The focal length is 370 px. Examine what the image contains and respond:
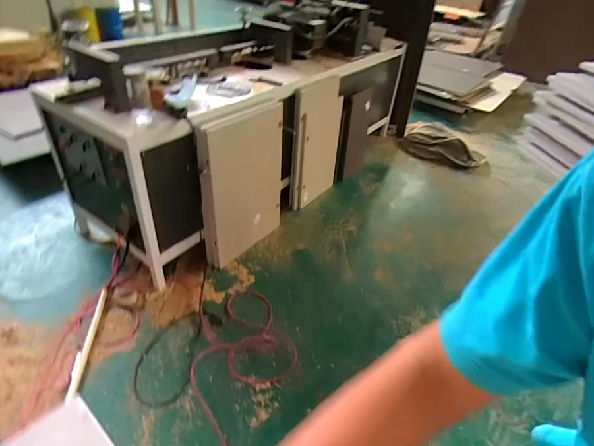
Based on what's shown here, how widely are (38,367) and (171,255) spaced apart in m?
0.642

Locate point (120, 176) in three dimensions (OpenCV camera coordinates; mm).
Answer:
(-687, -181, 1435)

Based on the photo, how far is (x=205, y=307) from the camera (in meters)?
1.666

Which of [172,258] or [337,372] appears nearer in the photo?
[337,372]

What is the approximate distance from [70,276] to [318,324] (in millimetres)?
1292

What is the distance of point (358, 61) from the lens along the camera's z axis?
243.3 centimetres

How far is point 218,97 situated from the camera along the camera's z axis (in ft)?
5.389

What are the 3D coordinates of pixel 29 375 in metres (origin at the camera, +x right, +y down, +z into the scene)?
(-1.004, 0.571, 1.382)

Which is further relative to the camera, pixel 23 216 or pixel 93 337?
pixel 23 216

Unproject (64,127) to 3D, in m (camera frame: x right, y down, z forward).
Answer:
(-0.979, -0.402, 1.551)

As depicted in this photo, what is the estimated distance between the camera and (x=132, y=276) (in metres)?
1.665

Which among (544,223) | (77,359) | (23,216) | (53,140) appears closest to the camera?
(544,223)

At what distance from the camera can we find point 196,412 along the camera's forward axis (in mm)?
1333

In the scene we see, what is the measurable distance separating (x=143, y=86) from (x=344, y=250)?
121.3 centimetres

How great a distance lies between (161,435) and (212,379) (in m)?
0.241

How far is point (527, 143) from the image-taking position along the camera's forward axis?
1.621 m

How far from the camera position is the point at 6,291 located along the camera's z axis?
172.4 centimetres

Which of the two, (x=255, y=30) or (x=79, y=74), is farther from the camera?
(x=255, y=30)

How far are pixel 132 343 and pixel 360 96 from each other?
2.111 m

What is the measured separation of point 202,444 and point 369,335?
0.769m

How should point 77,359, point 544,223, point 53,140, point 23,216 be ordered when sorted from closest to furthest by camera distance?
point 544,223 → point 77,359 → point 53,140 → point 23,216

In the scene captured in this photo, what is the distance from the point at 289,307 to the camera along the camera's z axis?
1.740m

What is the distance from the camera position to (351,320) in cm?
163.1
